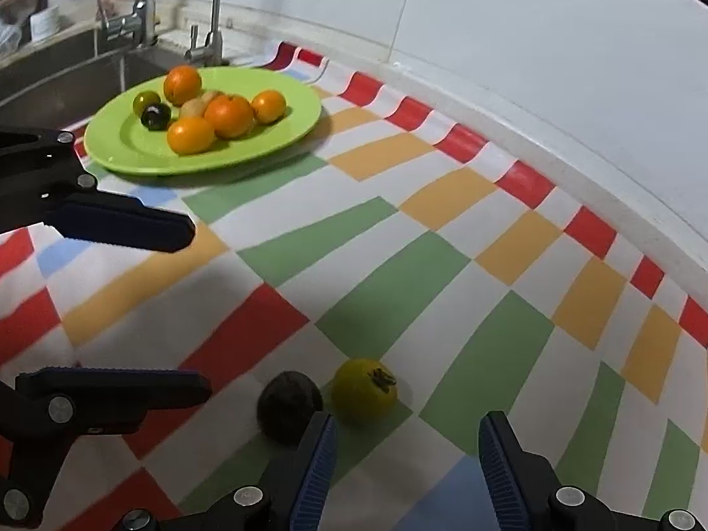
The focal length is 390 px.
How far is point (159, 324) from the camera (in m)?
0.173
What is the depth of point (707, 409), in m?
0.239
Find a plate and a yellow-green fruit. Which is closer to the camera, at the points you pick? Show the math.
Plate: pixel (116, 140), depth: about 23.8 cm
Yellow-green fruit: pixel (364, 388), depth: about 16.0 cm
Comparison: 16.0 < 23.8
Closer to the camera: yellow-green fruit
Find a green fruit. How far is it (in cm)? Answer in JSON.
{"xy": [148, 97], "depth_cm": 26.1}
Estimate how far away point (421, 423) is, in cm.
18.2
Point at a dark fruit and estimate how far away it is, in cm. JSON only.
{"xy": [286, 405], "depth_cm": 14.7}
